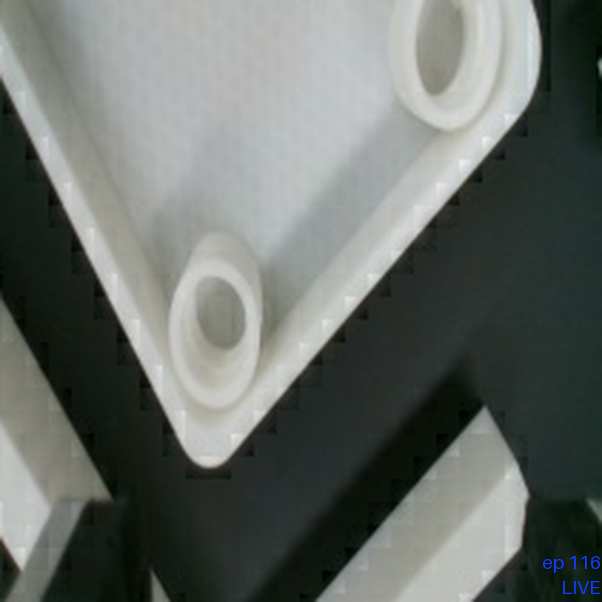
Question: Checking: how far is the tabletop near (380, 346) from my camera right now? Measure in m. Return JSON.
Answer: {"answer_m": 0.200}

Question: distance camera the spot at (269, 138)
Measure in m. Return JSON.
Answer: {"answer_m": 0.181}

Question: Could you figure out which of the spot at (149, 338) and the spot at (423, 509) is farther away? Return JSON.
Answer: {"answer": "spot at (423, 509)"}

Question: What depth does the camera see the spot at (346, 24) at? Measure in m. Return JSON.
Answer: {"answer_m": 0.175}

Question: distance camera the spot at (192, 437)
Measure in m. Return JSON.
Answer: {"answer_m": 0.177}

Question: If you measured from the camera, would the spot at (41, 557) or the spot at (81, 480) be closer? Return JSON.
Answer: {"answer": "spot at (41, 557)"}

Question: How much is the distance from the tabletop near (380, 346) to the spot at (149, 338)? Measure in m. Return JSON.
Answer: {"answer_m": 0.097}

